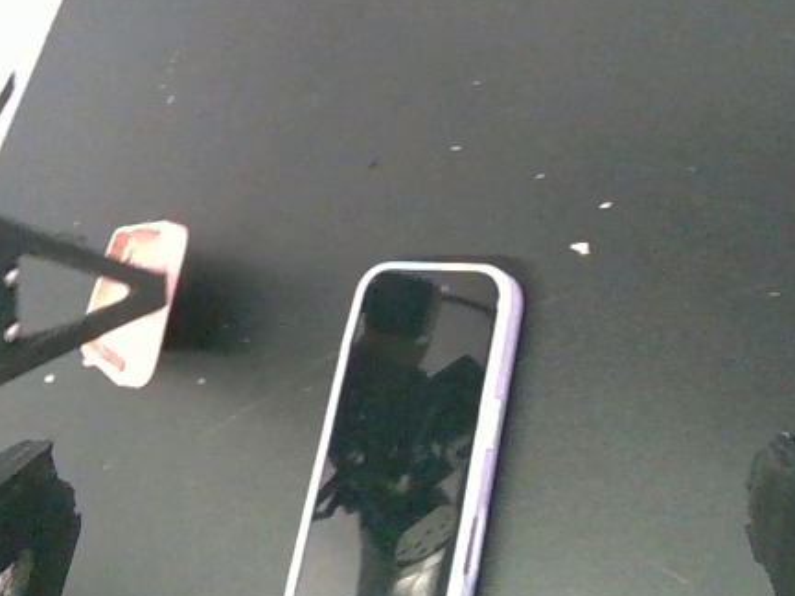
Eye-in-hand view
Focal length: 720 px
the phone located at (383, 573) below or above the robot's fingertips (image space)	Below.
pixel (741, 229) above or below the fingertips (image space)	Above.
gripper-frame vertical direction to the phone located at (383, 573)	Down.
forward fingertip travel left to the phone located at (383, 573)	0.104 metres.
